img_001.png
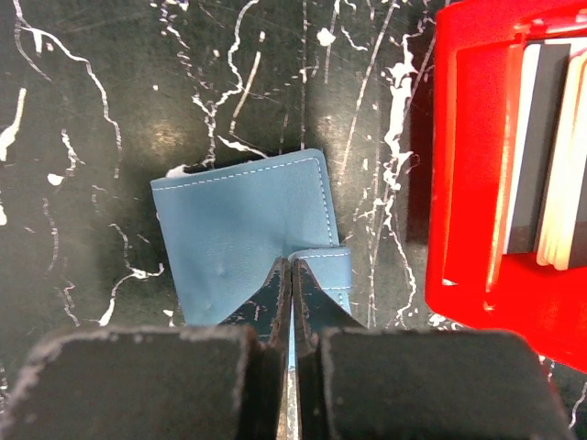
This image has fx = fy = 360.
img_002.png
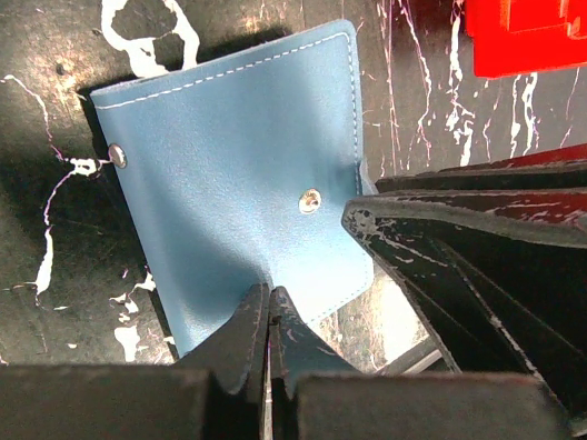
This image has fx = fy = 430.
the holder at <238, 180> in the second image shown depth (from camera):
0.127m
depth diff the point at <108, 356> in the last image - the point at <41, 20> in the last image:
0.035m
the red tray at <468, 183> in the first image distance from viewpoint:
0.133m
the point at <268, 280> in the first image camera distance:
0.117m
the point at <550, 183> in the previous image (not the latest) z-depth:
0.146m
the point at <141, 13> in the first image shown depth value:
0.144m
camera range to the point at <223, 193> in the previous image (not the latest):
0.154m
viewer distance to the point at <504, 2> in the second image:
0.148m
